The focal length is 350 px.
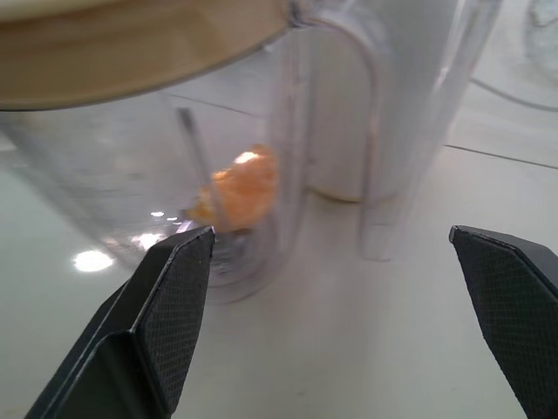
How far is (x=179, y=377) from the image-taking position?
0.070m

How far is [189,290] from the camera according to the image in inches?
3.13

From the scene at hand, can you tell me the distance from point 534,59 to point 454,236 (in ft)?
1.289

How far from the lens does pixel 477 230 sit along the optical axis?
9.5 cm

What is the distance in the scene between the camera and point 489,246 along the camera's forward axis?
0.270 feet

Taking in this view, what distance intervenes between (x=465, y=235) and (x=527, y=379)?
0.037 m

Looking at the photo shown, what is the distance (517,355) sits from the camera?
71mm

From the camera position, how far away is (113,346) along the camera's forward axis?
0.056 metres

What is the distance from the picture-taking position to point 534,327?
67 mm

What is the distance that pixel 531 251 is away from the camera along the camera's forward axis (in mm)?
73

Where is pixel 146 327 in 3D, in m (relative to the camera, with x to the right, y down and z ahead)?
(-0.022, 0.021, 0.059)

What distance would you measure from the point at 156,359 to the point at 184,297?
16 millimetres

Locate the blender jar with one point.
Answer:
(219,167)

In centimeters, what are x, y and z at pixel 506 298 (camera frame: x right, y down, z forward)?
(5.0, 2.0, 7.5)
